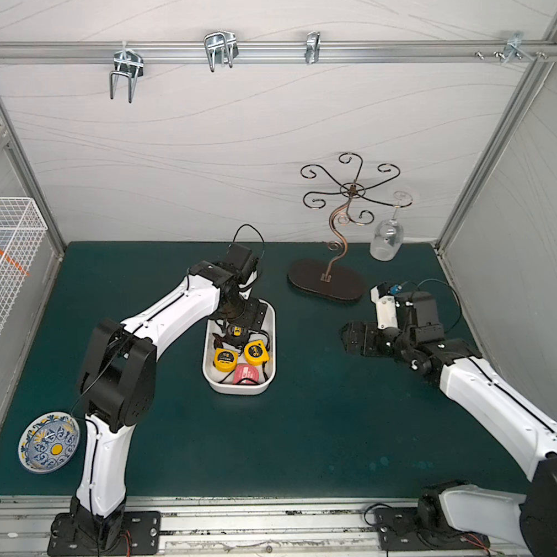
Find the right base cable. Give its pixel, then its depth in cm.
(372, 504), 76.0 cm
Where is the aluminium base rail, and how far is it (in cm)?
(405, 523), 75.9 cm
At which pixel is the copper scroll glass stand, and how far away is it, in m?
(311, 277), 1.136 m
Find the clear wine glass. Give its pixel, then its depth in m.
(388, 237), 0.966 m
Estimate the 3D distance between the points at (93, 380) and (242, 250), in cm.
36.4
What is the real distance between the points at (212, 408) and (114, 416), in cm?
41.7
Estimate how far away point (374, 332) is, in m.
0.779
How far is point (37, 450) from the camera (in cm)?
82.9
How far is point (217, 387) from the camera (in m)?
0.898
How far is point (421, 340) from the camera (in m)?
0.663
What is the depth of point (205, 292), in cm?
66.0
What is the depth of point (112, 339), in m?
0.537
